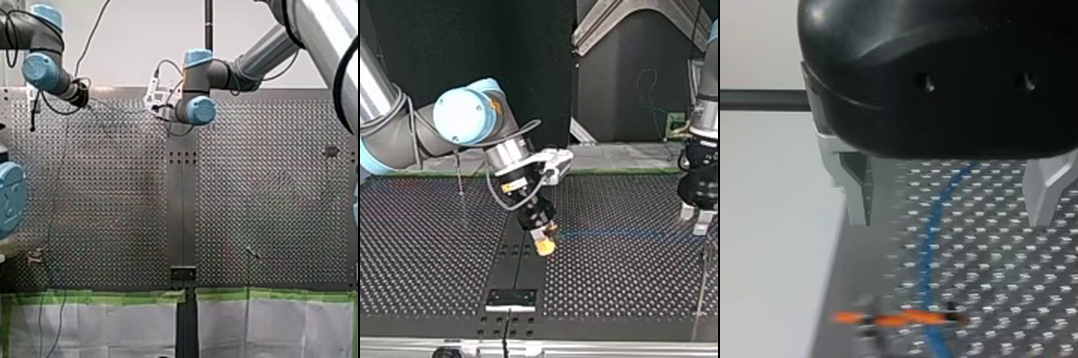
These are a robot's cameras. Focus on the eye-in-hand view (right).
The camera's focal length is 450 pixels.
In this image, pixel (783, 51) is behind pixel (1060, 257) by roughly 1407 millimeters.
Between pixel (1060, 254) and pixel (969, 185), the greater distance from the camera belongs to pixel (969, 185).
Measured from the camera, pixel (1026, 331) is 312 millimeters away.
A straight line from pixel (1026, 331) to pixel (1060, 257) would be 79 millimeters long.
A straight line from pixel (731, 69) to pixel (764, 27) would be 244 millimeters long.
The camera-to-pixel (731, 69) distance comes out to 1842 millimeters.
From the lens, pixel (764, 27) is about 1713 millimeters away.
